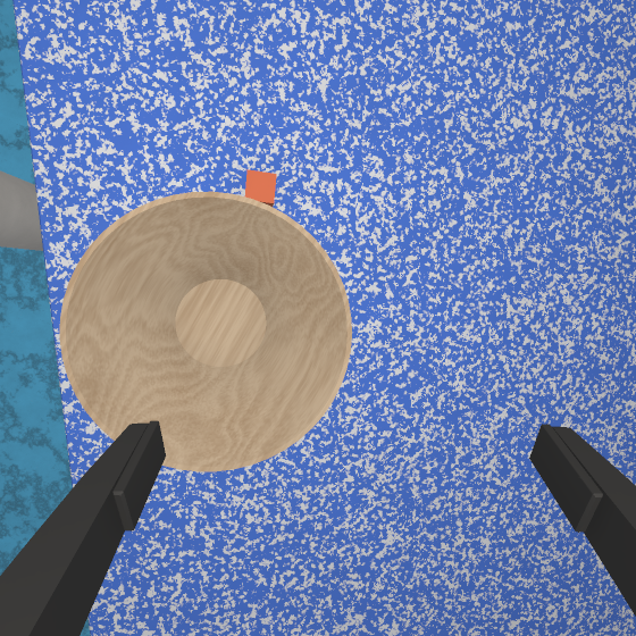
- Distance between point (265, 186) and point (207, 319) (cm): 16.1 cm
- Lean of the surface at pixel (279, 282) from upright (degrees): 38°
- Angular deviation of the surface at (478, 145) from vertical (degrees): 90°
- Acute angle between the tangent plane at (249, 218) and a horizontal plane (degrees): 55°
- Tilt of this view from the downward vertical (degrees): 12°
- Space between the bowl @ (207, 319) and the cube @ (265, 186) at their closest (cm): 5.1 cm
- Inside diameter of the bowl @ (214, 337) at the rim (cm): 24.8 cm
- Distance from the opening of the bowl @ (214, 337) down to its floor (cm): 9.7 cm
